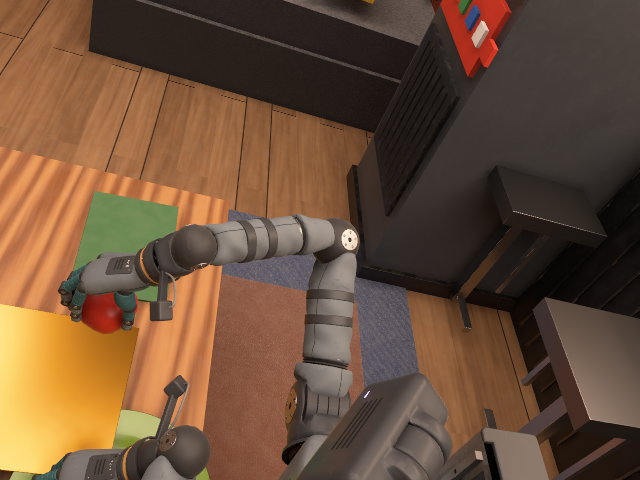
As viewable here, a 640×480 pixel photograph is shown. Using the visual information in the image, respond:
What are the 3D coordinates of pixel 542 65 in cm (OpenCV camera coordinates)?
(65.4, -51.3, 175.2)

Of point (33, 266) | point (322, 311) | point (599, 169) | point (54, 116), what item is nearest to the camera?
point (322, 311)

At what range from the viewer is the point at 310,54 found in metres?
2.857

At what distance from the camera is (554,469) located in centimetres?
209.8

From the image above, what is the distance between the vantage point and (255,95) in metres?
3.003

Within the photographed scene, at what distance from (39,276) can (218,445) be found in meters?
0.718

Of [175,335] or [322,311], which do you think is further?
[175,335]

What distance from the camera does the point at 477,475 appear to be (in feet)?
2.260

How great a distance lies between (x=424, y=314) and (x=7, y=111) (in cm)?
184.3

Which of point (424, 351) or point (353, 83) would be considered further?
point (353, 83)

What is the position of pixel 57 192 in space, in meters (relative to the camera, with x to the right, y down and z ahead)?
(-0.673, -0.122, 1.530)

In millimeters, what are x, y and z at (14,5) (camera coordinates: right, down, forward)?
(-1461, -1122, 2852)

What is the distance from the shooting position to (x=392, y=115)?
241.5cm

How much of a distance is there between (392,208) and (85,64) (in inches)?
62.83

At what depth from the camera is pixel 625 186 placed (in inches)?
81.64

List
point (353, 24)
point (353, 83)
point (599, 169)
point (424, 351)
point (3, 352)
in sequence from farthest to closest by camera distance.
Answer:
1. point (353, 83)
2. point (353, 24)
3. point (424, 351)
4. point (599, 169)
5. point (3, 352)

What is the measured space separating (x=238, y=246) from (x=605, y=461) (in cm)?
163.9

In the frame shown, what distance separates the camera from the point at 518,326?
2.497m

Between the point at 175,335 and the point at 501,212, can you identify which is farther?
the point at 501,212

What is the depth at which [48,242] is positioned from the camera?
1417mm

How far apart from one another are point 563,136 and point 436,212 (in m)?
0.494

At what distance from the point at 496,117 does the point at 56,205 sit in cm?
131.2

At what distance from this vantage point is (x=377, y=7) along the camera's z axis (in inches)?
118.43
